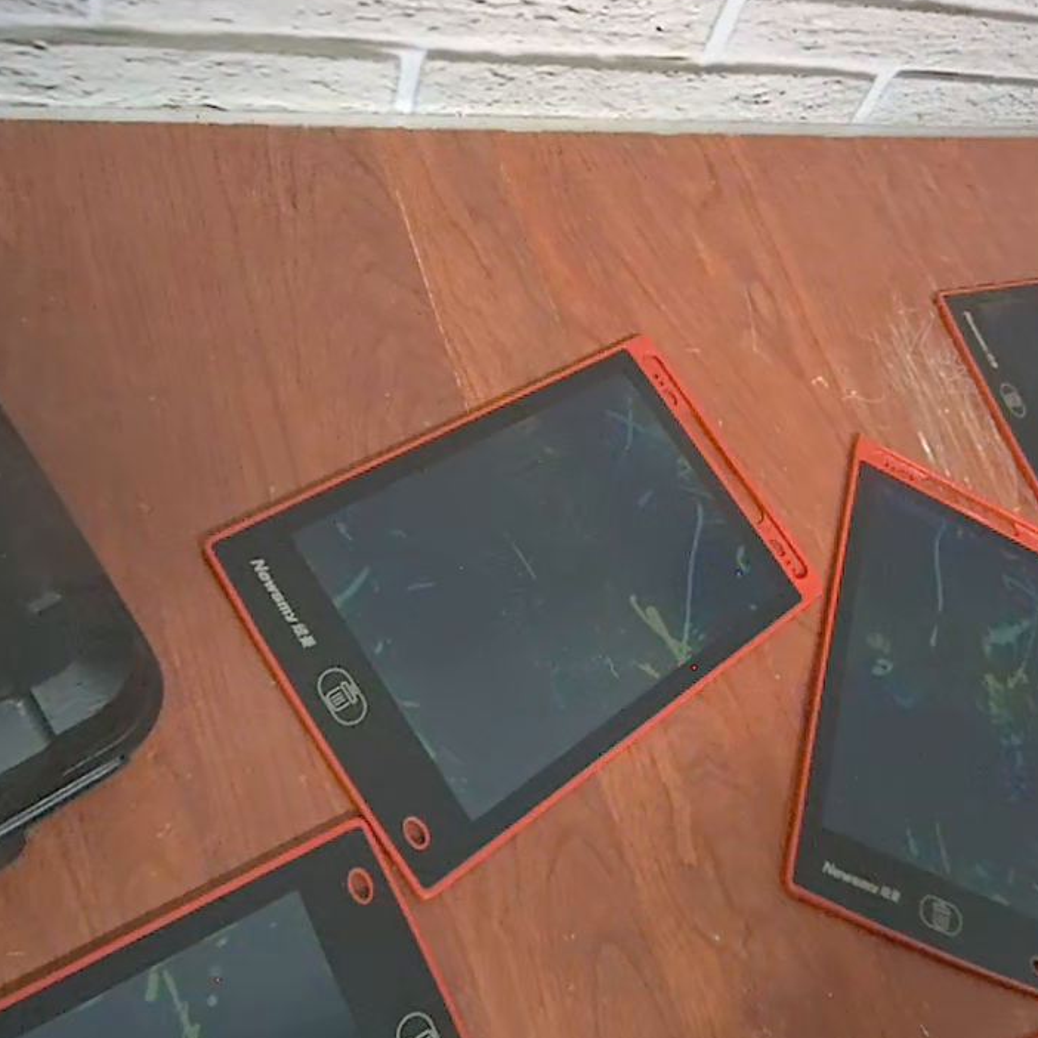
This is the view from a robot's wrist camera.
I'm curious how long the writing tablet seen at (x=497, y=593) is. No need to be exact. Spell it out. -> twenty-two centimetres
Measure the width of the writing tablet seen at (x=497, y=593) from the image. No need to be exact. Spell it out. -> fourteen centimetres
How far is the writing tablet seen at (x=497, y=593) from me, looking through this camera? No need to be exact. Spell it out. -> thirty-nine centimetres
